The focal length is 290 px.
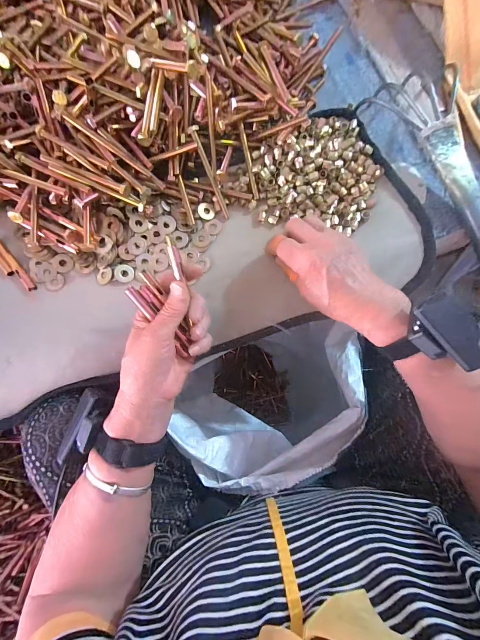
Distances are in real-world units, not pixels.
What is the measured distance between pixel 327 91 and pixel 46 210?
0.395 metres

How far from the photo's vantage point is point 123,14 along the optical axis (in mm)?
360

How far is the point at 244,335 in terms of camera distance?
35.3 cm

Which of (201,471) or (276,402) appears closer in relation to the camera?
(201,471)

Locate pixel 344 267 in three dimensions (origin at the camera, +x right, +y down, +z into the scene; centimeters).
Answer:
(9.8, -5.0, 27.7)

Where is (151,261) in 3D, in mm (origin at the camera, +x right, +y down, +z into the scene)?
(-104, -69, 346)

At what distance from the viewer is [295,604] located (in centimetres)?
20.8

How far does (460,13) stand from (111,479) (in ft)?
2.119

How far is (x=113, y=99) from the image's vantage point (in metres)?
0.314

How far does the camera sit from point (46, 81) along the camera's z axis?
14.10 inches

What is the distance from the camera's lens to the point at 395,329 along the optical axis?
0.274 meters

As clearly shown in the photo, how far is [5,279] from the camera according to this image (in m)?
0.342

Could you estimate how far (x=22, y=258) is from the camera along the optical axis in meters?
0.347

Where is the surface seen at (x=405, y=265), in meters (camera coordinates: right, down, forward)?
(0.192, -0.063, 0.339)

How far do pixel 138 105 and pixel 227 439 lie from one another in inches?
16.09

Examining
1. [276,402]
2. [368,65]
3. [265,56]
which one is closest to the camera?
[265,56]

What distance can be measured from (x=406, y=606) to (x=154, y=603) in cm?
19.5

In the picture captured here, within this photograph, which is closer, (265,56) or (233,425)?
(265,56)

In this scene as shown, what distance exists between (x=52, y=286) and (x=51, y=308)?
28 millimetres

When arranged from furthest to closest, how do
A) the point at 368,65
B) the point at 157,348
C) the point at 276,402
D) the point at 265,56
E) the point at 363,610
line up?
1. the point at 276,402
2. the point at 368,65
3. the point at 265,56
4. the point at 157,348
5. the point at 363,610

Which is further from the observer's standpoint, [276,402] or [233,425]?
[276,402]

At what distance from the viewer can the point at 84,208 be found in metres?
0.319

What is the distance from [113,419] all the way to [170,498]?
0.153 meters
